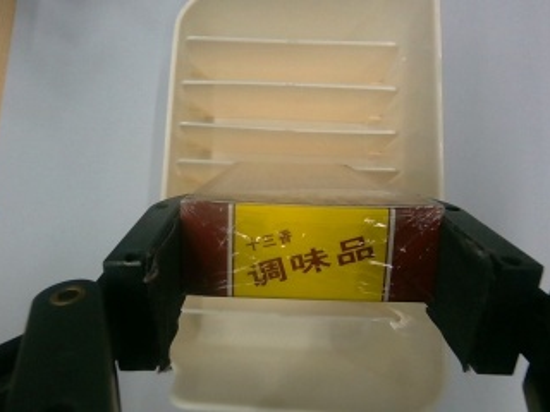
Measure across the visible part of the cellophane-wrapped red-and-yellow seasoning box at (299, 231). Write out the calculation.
Real span ~ 5.5 cm
Opposite edges: (182, 228), (436, 235)
Span in the image = sqrt((436 - 182)**2 + (235 - 228)**2) = 254 px
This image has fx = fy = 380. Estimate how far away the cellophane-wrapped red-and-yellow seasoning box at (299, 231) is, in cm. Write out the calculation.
Distance from the camera = focal length * real span / span in the image = 380 * 5.5 / 254 = 8.2 cm
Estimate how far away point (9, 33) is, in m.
0.281
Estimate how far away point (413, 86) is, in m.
0.196
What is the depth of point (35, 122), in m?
0.273
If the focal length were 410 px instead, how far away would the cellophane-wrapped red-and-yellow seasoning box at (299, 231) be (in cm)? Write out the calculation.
Distance from the camera = focal length * real span / span in the image = 410 * 5.5 / 254 = 8.9 cm
